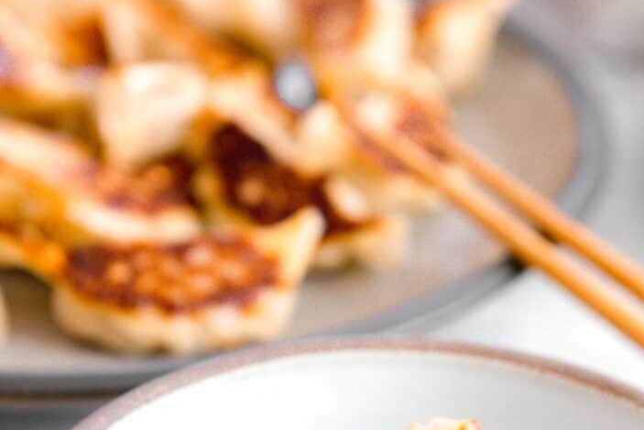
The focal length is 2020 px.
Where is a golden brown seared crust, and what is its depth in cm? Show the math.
Location: (171, 273)
Edge pixels: (61, 276), (277, 271)
Size in pixels = √((277 − 61)² + (276 − 271)²) = 216 px
Actual size ≈ 6.3 cm
Depth = focal length × actual size ÷ size in pixels = 2020 × 6.3 ÷ 216 = 58.9 cm
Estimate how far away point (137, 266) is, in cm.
59.5
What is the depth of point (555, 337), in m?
0.63
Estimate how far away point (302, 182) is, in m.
0.66
